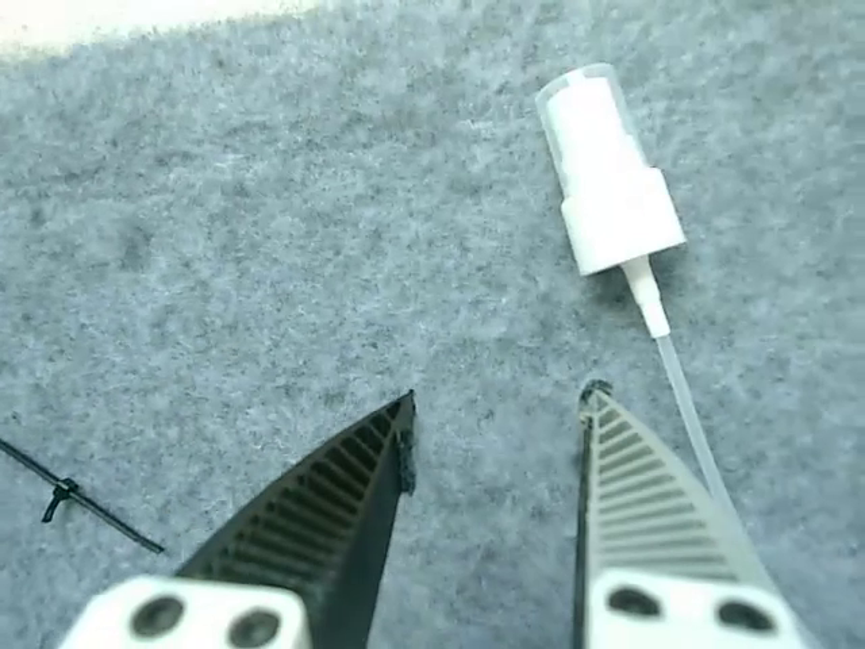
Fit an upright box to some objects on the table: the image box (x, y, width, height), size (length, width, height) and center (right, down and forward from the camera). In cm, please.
white spray bottle nozzle: [537, 64, 148, 274], [6.3, 2.1, 2.0], [3.8, -2.7, 13.2] cm

